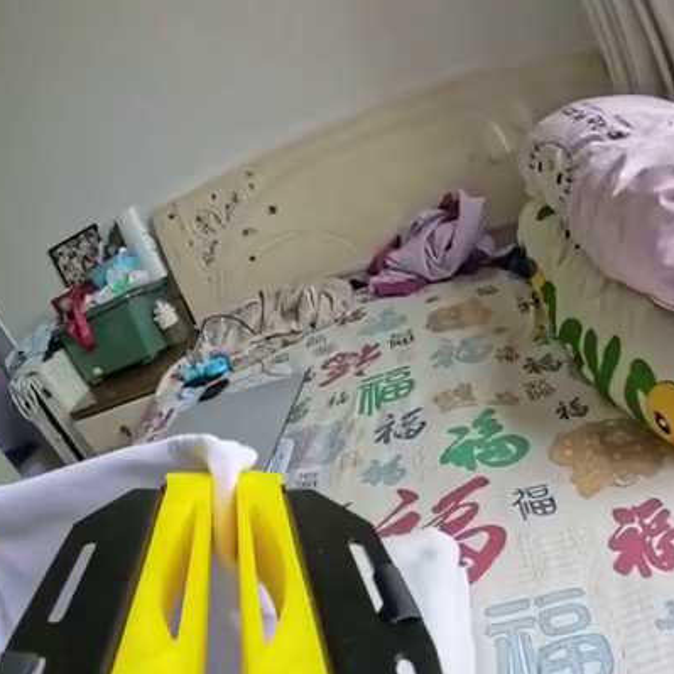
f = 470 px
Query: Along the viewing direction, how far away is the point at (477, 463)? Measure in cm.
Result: 61.1 cm.
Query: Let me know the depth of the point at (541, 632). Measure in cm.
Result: 36.8 cm.
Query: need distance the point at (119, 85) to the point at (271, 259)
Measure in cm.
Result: 77.3 cm.
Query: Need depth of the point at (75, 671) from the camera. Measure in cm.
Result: 5.1 cm.
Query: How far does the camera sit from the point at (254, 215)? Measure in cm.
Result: 148.8 cm.
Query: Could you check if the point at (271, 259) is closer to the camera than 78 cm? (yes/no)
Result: No.
